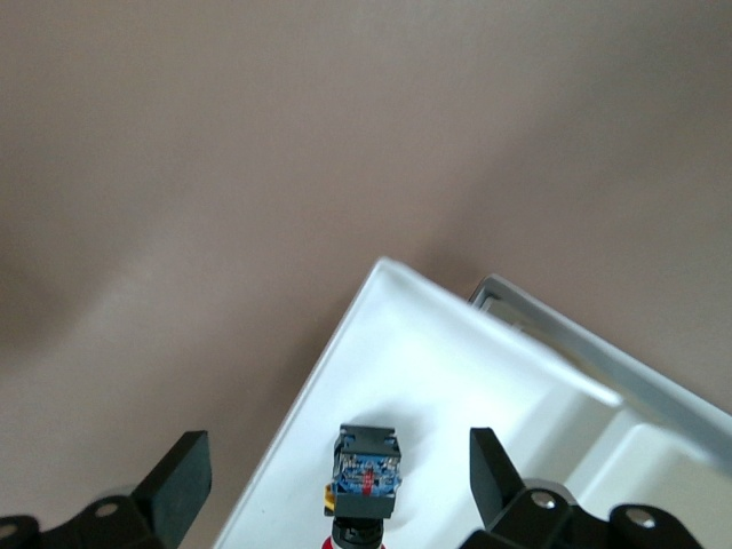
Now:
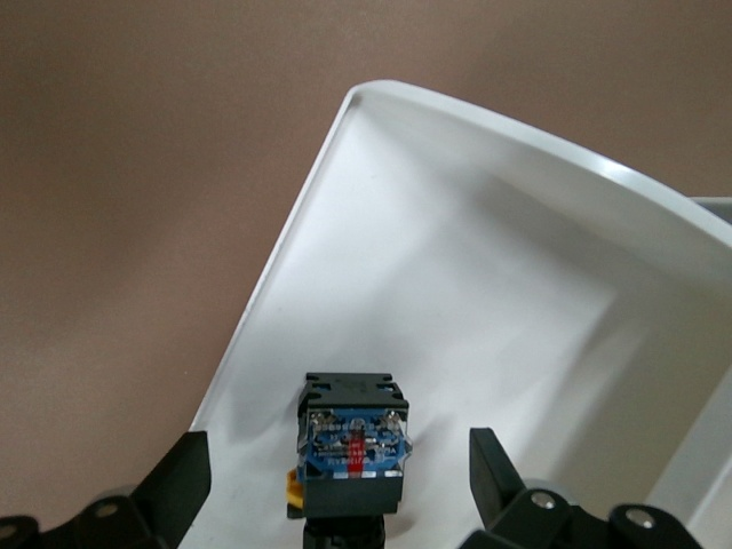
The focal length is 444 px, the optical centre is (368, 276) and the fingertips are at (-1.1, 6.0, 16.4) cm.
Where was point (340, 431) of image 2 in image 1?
[358, 468]
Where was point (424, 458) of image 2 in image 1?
[410, 485]
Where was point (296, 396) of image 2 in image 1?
[333, 439]
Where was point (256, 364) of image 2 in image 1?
[312, 419]
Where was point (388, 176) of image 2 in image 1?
[399, 313]
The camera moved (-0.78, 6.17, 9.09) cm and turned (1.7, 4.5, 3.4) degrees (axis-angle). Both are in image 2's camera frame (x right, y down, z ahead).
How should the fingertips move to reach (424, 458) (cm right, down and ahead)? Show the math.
Match in image 1: (410, 485)
Lens distortion: small
With the camera's turn undone = (410, 485) rotated by (-1.7, -4.5, -3.4) degrees = (388, 498)
Parallax in y = 498 − 458 = 40 px
Pixels from centre = 498 − 276 = 222 px
Depth = (focal length × move down − pixels from centre × move ahead) / parallax = (444 × 6.17 − 222 × 9.09) / 40 = (2739.48 − 2017.98) / 40 = 721.5 / 40 = 18.0 cm
Right of the camera = (x − centre x) × depth / focal length = (424 − 368) × 18.0 / 444 = 2.3 cm
Down from the camera = (y − centre y) × depth / focal length = (458 − 276) × 18.0 / 444 = 7.4 cm
From the fingertips = (right, down, depth) − fingertips = (2.3, 7.4, 18.0) − (-1.1, 6.0, 16.4) = (3.4, 1.4, 1.6) cm
Between the fingers? maybe
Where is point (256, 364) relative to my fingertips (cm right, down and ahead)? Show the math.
Match in image 1: (312, 419)
Lens distortion: small
With the camera's turn undone = (312, 419) rotated by (-1.7, -4.5, -3.4) degrees = (285, 440)
Parallax in y = 440 − 364 = 76 px
Pixels from centre = 440 − 276 = 164 px
Depth = (focal length × move down − pixels from centre × move ahead) / parallax = (444 × 6.17 − 164 × 9.09) / 76 = (2739.48 − 1490.76) / 76 = 1248.72 / 76 = 16.4 cm
Right of the camera = (x − centre x) × depth / focal length = (256 − 368) × 16.4 / 444 = -4.1 cm
Down from the camera = (y − centre y) × depth / focal length = (364 − 276) × 16.4 / 444 = 3.3 cm
From the fingertips = (right, down, depth) − fingertips = (-4.1, 3.3, 16.4) − (-1.1, 6.0, 16.4) = (-3.0, -2.7, 0.0) cm
Between the fingers? no
